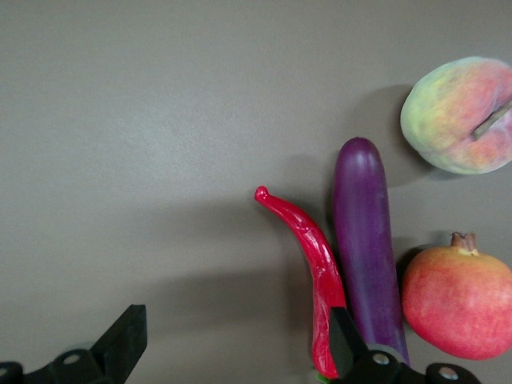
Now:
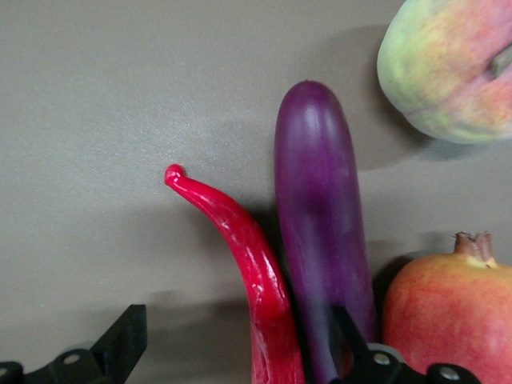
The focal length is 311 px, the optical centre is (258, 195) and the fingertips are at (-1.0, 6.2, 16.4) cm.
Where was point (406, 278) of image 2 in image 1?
[419, 262]
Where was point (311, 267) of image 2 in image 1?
[357, 255]
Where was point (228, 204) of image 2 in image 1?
[300, 213]
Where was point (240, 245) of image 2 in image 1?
[308, 240]
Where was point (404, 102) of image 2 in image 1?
[419, 146]
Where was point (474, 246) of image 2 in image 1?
[463, 241]
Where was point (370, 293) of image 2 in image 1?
[395, 272]
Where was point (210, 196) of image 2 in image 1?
[287, 208]
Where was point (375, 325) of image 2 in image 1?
[397, 292]
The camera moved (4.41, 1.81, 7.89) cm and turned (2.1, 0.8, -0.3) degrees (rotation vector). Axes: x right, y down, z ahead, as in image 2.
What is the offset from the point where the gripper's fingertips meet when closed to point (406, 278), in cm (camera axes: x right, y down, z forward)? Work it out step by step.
Match in image 1: (419, 262)
Lens distortion: small
Without the rotation = (419, 262) rotated by (-2.1, -0.8, 0.3) degrees = (415, 274)
Shift in x = 415 - 406 = 9 px, too small to triangulate
Estimated depth: about 15.5 cm
Right of the camera = (x - centre x) * depth / focal length = (406 - 258) * 15.5 / 311 = 7.4 cm
Down from the camera = (y - centre y) * depth / focal length = (278 - 195) * 15.5 / 311 = 4.1 cm
Offset = (right, down, depth) - fingertips = (7.4, 4.1, 15.5) - (-1.0, 6.2, 16.4) = (8.4, -2.1, -0.9) cm
Between the fingers? no
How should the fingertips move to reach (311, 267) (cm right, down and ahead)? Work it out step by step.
Match in image 1: (357, 255)
Lens distortion: small
Without the rotation = (357, 255) rotated by (-2.1, -0.8, 0.3) degrees = (353, 267)
Shift in x = 353 - 311 = 42 px
Pixels from centre = 353 - 258 = 95 px
Depth = (focal length * move right - pixels from centre * move ahead) / shift = (311 * 4.41 - 95 * 7.89) / 42 = (1371.51 - 749.55) / 42 = 621.96 / 42 = 14.8 cm
Right of the camera = (x - centre x) * depth / focal length = (311 - 258) * 14.8 / 311 = 2.5 cm
Down from the camera = (y - centre y) * depth / focal length = (267 - 195) * 14.8 / 311 = 3.4 cm
Offset = (right, down, depth) - fingertips = (2.5, 3.4, 14.8) - (-1.0, 6.2, 16.4) = (3.5, -2.8, -1.6) cm
Between the fingers? no
